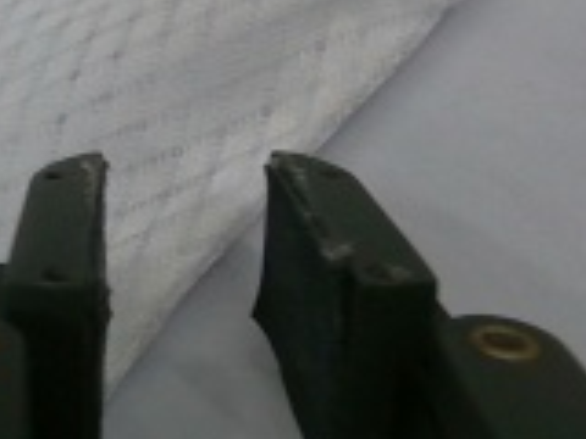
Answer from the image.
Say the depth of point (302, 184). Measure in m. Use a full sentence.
Point (302, 184) sits 0.09 m from the camera.
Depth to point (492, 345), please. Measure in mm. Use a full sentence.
Relative to the camera, point (492, 345) sits at a depth of 76 mm.
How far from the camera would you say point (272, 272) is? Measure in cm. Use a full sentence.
The range from the camera to point (272, 272) is 10 cm.
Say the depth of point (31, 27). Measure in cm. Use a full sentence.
The camera sees point (31, 27) at a depth of 14 cm.
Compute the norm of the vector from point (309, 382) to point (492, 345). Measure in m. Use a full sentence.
Going straight from point (309, 382) to point (492, 345) covers 0.02 m.
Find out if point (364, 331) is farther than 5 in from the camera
no
